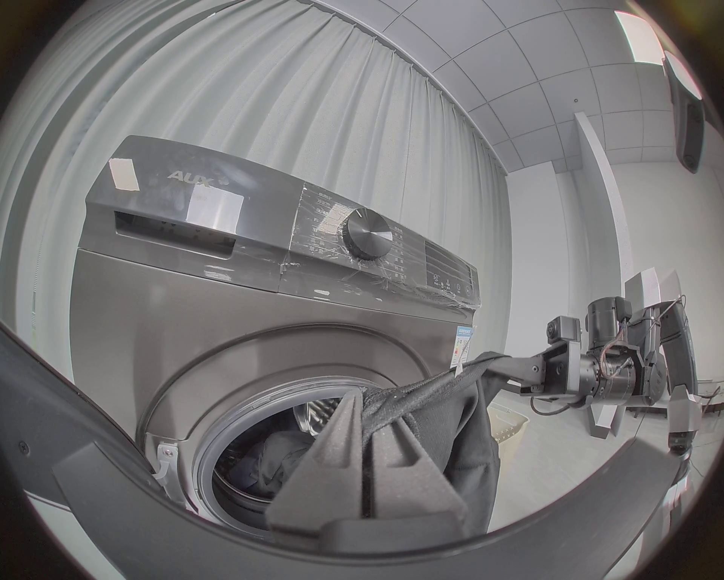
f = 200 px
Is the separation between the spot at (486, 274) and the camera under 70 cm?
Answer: no
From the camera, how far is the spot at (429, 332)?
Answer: approximately 29.2 cm
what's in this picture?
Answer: a fisheye view of a grey front-loading washing machine with its door open, dark fabric held at the opening by robot grippers, and pale curtains behind.
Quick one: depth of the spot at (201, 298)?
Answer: approximately 14.1 cm
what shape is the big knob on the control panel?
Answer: round
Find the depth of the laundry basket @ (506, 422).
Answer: approximately 66.7 cm
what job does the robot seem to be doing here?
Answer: it seems to be moving dark clothing into or out of a washing machine.
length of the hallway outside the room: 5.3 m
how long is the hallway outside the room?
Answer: the hallway outside the room is 5.3 m long.
